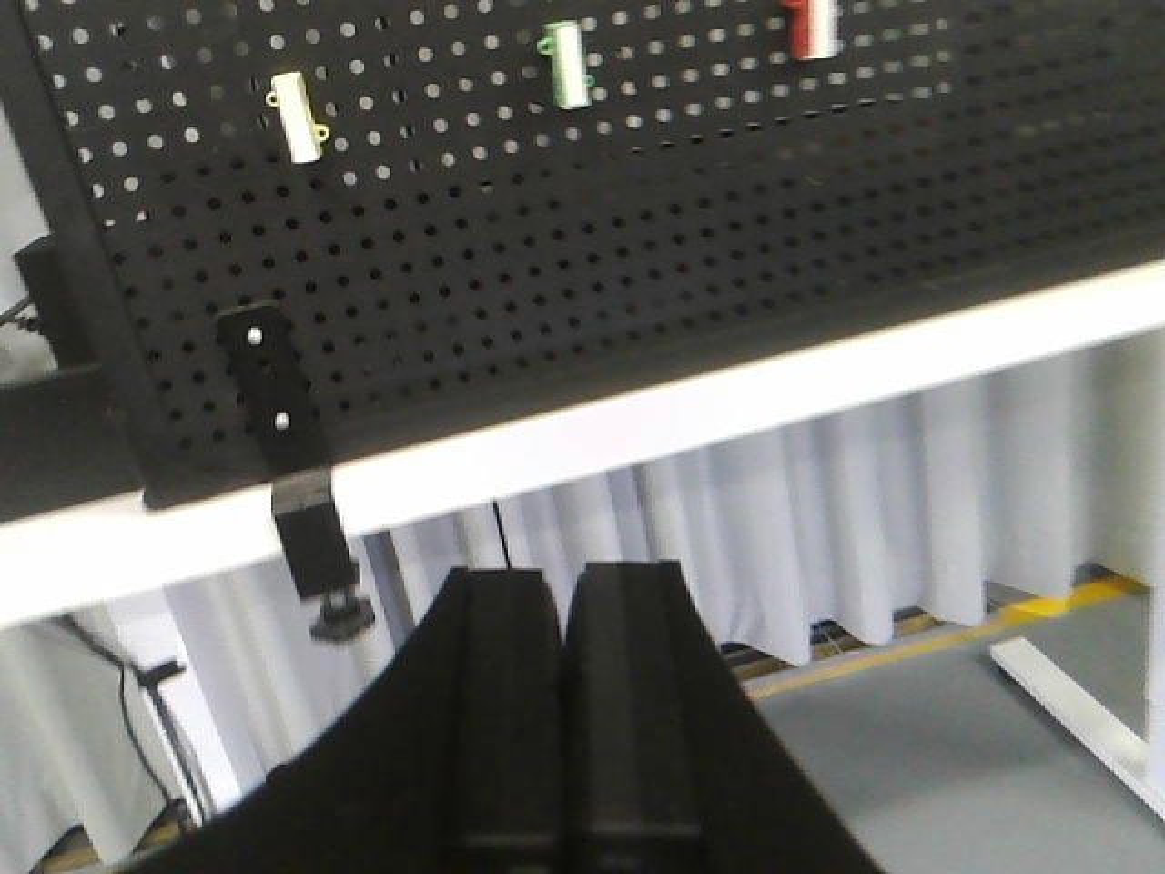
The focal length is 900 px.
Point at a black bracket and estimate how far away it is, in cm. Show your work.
Position in the image: (252, 332)
Opposite edges: (248, 306), (347, 640)
Apparent span = √((347 - 248)² + (640 - 306)²) = 348 px
Real span ≈ 18.3 cm
Depth = focal length × real span / apparent span = 900 × 18.3 / 348 = 47.3 cm
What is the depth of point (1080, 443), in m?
1.48
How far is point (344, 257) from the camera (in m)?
0.45
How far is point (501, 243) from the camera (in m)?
0.46
